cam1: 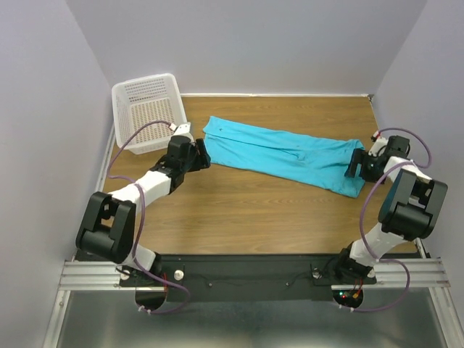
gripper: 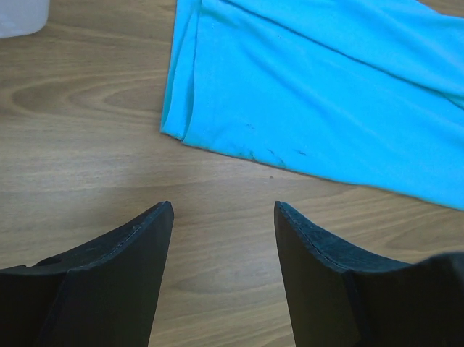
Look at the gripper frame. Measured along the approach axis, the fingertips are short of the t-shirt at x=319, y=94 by 14.6 centimeters.
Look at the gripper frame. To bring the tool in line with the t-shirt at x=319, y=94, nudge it right.
